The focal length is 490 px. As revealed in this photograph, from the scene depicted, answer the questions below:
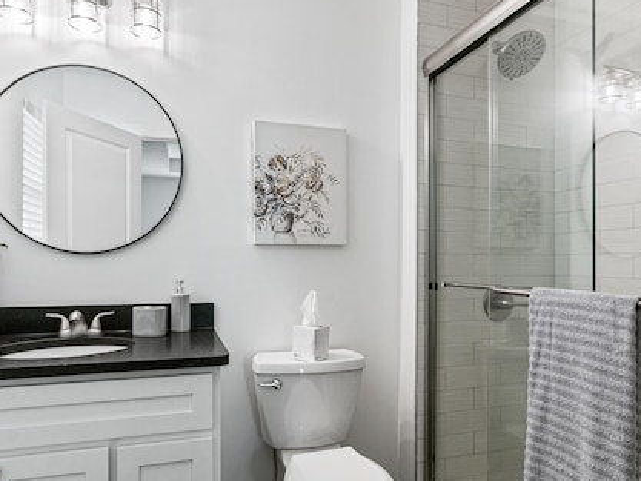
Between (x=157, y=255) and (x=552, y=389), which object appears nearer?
(x=552, y=389)

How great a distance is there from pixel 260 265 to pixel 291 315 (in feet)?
0.83

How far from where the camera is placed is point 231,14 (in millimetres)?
2037

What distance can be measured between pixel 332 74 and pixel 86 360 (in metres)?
1.52

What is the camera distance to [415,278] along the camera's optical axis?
211 cm

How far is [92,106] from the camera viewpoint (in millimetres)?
1858

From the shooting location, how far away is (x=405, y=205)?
2208mm

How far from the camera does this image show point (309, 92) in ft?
7.01

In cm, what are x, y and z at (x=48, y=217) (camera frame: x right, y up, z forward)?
(-102, 9, 180)

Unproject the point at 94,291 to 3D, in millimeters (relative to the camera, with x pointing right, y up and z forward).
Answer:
(-864, -194, 1843)

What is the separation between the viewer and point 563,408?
1247 mm

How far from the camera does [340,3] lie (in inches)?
86.2

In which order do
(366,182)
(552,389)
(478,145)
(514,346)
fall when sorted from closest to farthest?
(552,389) < (514,346) < (478,145) < (366,182)

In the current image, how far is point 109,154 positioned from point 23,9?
0.56 metres

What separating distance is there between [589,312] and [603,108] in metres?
0.57

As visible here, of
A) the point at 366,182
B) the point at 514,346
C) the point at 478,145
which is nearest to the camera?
the point at 514,346

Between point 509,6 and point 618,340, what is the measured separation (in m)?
1.10

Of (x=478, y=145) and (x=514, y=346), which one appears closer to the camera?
(x=514, y=346)

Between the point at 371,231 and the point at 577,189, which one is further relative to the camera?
the point at 371,231

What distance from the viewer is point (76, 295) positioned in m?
1.82

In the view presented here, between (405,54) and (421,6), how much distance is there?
0.20 meters

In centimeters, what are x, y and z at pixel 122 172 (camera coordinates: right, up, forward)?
(-78, 26, 189)

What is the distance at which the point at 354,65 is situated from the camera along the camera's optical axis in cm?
220
